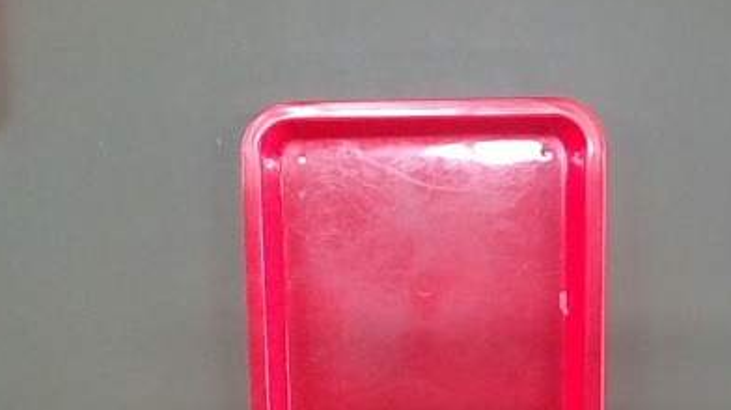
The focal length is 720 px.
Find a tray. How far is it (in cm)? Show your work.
Location: (427, 233)
Opposite edges: (248, 319), (603, 319)
Span in pixels = 603 - 248 = 355 px
Physical span ≈ 26.6 cm
Distance = focal length · physical span / span in pixels = 720 · 26.6 / 355 = 53.9 cm
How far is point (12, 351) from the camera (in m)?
0.58
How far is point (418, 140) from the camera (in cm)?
55.2
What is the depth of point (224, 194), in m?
0.56
